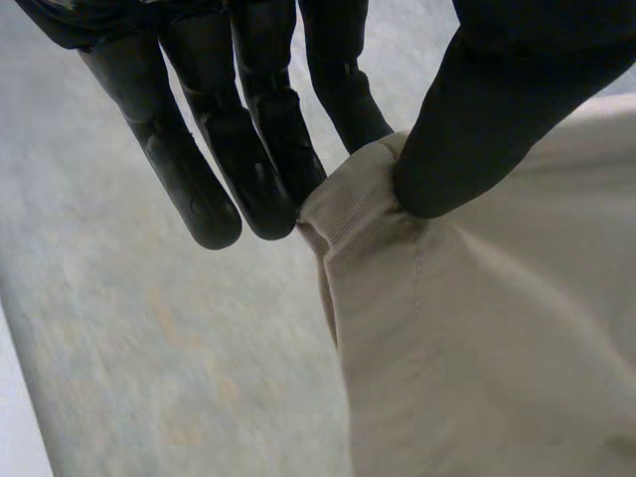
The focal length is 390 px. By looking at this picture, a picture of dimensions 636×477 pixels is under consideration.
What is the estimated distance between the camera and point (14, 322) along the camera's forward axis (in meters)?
0.612

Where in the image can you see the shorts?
[477, 348]

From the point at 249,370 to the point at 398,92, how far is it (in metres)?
0.625

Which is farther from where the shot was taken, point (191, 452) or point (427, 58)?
point (427, 58)

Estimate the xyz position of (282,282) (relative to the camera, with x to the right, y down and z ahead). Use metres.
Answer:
(-0.063, 0.071, 0.681)

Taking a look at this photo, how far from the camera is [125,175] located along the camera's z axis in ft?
2.326

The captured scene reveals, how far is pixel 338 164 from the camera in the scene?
762 millimetres

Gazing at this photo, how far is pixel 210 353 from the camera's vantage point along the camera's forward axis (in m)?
0.637

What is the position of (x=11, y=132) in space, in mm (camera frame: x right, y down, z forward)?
(-563, -200, 707)

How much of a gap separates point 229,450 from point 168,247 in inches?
13.59

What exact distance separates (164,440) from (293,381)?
215 mm

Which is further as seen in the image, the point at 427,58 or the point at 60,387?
the point at 427,58

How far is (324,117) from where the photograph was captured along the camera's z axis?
0.784 meters

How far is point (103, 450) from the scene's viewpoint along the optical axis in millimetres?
585

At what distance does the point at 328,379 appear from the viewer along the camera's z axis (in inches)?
25.15

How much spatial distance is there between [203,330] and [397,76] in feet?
2.131

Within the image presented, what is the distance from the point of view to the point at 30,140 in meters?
0.709
